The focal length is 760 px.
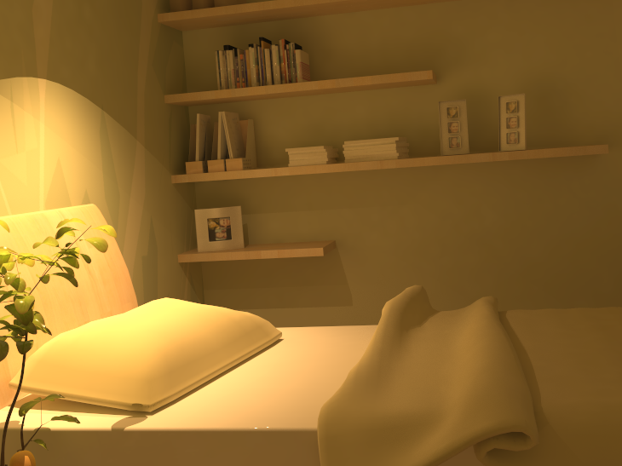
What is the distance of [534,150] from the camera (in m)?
3.38

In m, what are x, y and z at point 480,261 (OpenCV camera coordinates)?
(0.85, 0.14, 3.79)

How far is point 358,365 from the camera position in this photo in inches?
78.3

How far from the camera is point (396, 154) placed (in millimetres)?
3565

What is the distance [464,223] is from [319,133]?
880 millimetres

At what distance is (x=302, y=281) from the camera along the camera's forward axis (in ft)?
13.2

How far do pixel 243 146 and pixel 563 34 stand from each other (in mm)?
1693

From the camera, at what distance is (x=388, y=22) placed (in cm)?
376

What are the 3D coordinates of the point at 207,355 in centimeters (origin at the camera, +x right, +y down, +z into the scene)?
(-30, 36, 224)

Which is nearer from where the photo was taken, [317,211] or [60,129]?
[60,129]

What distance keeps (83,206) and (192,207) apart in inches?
47.2

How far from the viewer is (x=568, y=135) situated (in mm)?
3623

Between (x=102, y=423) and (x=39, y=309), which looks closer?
(x=102, y=423)

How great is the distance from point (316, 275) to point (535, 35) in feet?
5.38

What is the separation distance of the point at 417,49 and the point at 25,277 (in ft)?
7.34

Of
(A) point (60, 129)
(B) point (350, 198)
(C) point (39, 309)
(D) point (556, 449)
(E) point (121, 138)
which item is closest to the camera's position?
(D) point (556, 449)

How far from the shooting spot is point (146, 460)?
6.14 ft

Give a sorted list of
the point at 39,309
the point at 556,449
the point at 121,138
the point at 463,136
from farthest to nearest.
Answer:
the point at 463,136
the point at 121,138
the point at 39,309
the point at 556,449

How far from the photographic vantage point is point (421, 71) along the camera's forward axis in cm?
346

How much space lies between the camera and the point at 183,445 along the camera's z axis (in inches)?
72.6

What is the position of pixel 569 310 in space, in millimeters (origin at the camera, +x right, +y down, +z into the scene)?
(885, 265, 2571)

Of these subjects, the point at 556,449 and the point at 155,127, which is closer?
the point at 556,449

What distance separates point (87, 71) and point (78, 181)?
0.46m
